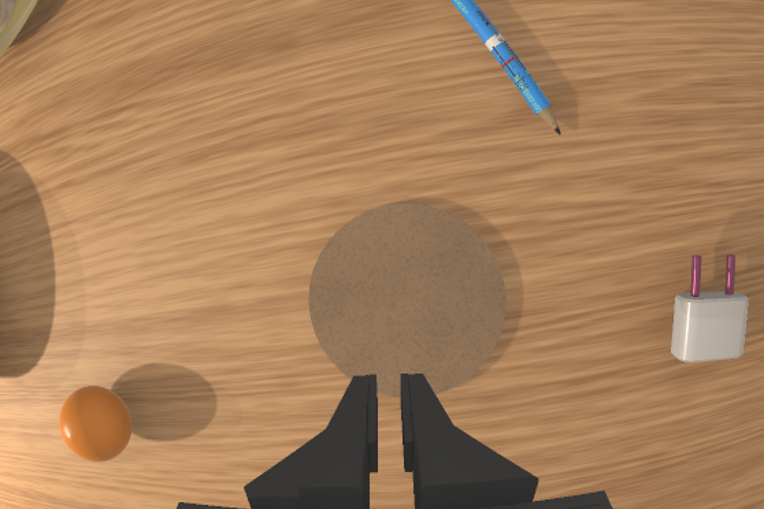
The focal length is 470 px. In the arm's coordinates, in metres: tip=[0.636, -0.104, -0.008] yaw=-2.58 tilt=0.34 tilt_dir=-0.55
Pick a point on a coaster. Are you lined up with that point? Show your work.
Coaster: at (407, 297)
Where the gripper would land: (409, 336)
Error right in the picture ≈ 0.000 m
Error up in the picture ≈ 0.017 m
Picture right, in the arm's axes = (cos(yaw), sin(yaw)) = (cos(-2.58), sin(-2.58)) = (-0.846, -0.533)
Picture up, in the arm's axes = (-sin(yaw), cos(yaw)) = (0.533, -0.846)
Move = error right * picture right + error up * picture up = 0.000 * (-0.846, -0.533) + 0.017 * (0.533, -0.846) = (0.009, -0.014) m
Target = tip + move = (0.636, -0.104) + (0.009, -0.014) = (0.645, -0.118) m
Length of the move = sqrt(0.009^2 + (-0.014)^2) = 0.017 m
Lined up (within 0.02 m)? 0.017 < 0.02, so yes
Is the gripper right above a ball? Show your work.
Ball: at (95, 423)
Where the gripper would land: (409, 336)
Error right in the picture ≈ -0.156 m
Error up in the picture ≈ -0.045 m
Picture right, in the arm's axes = (cos(yaw), sin(yaw)) = (cos(-2.58), sin(-2.58)) = (-0.846, -0.533)
Picture up, in the arm's axes = (-sin(yaw), cos(yaw)) = (0.533, -0.846)
Move = error right * picture right + error up * picture up = -0.156 * (-0.846, -0.533) + (-0.045) * (0.533, -0.846) = (0.108, 0.121) m
Target = tip + move = (0.636, -0.104) + (0.108, 0.121) = (0.744, 0.017) m
Length of the move = sqrt(0.108^2 + 0.121^2) = 0.162 m
Lined up (within 0.02 m)? 0.162 >= 0.02, so no
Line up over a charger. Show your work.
Charger: at (709, 319)
Where the gripper would land: (409, 336)
Error right in the picture ≈ 0.131 m
Error up in the picture ≈ 0.007 m
Picture right, in the arm's axes = (cos(yaw), sin(yaw)) = (cos(-2.58), sin(-2.58)) = (-0.846, -0.533)
Picture up, in the arm's axes = (-sin(yaw), cos(yaw)) = (0.533, -0.846)
Move = error right * picture right + error up * picture up = 0.131 * (-0.846, -0.533) + 0.007 * (0.533, -0.846) = (-0.107, -0.076) m
Target = tip + move = (0.636, -0.104) + (-0.107, -0.076) = (0.529, -0.180) m
Length of the move = sqrt((-0.107)^2 + (-0.076)^2) = 0.131 m
Lined up already (within 0.02 m)? 0.131 >= 0.02, so no
